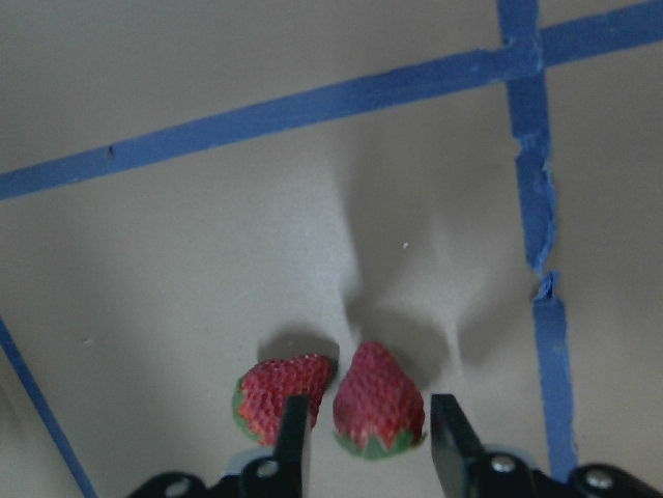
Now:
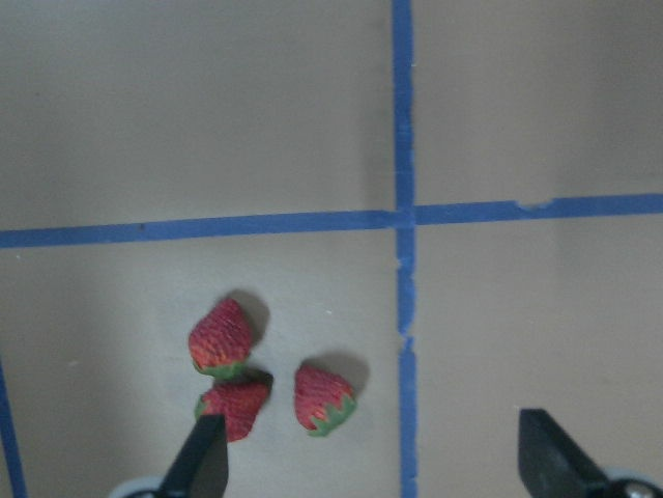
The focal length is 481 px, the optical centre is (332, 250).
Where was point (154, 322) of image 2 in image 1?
[164, 284]
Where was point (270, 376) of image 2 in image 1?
[334, 344]
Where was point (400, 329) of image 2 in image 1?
[532, 261]
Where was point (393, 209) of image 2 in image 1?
[497, 43]
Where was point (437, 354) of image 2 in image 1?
[602, 295]
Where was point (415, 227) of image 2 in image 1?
[545, 72]
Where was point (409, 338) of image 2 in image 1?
[550, 275]
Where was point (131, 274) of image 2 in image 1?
[117, 222]
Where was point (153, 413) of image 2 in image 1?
[193, 398]
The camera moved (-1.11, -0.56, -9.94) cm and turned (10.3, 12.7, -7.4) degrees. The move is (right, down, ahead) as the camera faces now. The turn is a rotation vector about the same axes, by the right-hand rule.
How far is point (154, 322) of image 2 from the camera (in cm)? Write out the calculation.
Match in image 1: (164, 284)
Lens distortion: small
With the camera's turn undone = (164, 284) rotated by (-10.3, -12.7, 7.4) degrees = (16, 349)
Parallax in x = 16 - 154 = -138 px
Pixels from centre = 16 - 332 = -316 px
Depth = (focal length * move right - pixels from centre * move ahead) / parallax = (481 * (-1.11) - (-316) * (-9.94)) / (-138) = (-533.91 - 3141.04) / (-138) = -3674.95 / (-138) = 26.6 cm
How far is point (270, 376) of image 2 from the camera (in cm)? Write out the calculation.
Match in image 1: (334, 344)
Lens distortion: small
With the camera's turn undone = (334, 344) rotated by (-10.3, -12.7, 7.4) degrees = (204, 434)
Parallax in x = 204 - 270 = -66 px
Pixels from centre = 204 - 332 = -128 px
Depth = (focal length * move right - pixels from centre * move ahead) / parallax = (481 * (-1.11) - (-128) * (-9.94)) / (-66) = (-533.91 - 1272.32) / (-66) = -1806.23 / (-66) = 27.4 cm
